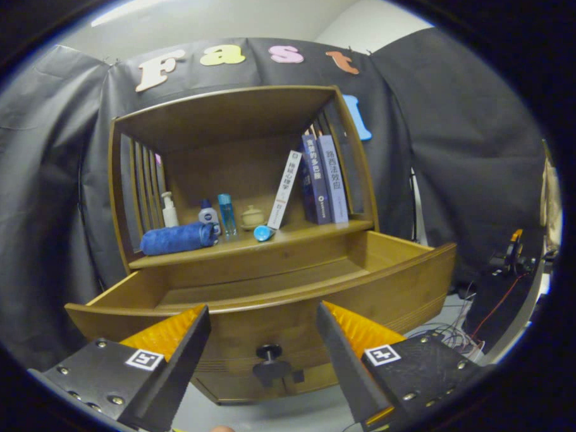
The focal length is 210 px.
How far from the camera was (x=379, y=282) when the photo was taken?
0.586 feet

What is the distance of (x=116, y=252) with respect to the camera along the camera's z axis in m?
0.585

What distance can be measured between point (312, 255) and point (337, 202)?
166 mm

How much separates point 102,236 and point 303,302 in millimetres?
826

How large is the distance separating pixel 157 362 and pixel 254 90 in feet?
1.758

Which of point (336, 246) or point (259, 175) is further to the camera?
point (259, 175)

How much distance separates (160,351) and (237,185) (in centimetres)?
68.7

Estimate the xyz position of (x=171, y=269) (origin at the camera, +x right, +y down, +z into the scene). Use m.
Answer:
(-0.294, 0.153, 0.452)

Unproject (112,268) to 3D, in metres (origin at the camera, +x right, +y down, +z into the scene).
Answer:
(-0.678, 0.225, 0.564)

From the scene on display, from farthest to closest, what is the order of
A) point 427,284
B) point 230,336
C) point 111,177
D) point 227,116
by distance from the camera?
point 227,116
point 111,177
point 427,284
point 230,336

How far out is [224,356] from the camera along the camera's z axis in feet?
0.493

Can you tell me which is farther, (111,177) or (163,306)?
(163,306)

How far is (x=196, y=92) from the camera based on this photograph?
72.8 cm

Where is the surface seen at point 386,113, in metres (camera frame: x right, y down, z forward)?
(0.575, -0.668, 0.940)

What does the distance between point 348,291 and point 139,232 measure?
48.6cm

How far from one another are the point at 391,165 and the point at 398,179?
99mm

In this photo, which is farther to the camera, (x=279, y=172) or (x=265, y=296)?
(x=279, y=172)

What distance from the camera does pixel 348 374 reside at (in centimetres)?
6.6

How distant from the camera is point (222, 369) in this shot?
5.89 inches

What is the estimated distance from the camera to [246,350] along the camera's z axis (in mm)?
155

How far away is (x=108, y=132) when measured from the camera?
0.559m

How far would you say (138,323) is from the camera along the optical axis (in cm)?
13.4

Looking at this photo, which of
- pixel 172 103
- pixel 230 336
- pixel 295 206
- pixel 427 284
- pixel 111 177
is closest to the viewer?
pixel 230 336
